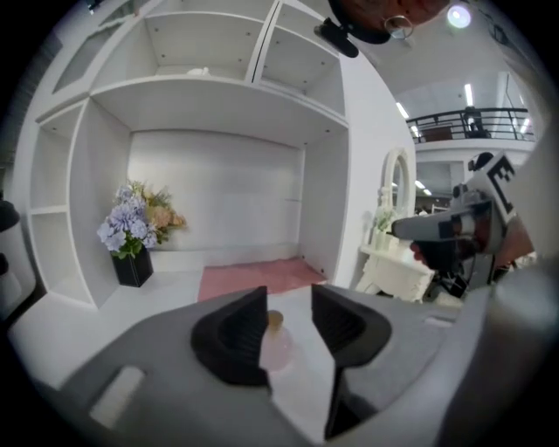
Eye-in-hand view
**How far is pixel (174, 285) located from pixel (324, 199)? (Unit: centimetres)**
Around 55.1 centimetres

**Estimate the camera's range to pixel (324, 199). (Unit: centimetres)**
Around 43.1 centimetres

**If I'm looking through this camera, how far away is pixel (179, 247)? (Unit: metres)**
Around 0.393 metres

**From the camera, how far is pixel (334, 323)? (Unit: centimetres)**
Around 6.4 centimetres

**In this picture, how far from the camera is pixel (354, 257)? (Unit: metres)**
Around 0.808 metres

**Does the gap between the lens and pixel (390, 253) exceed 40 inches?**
No

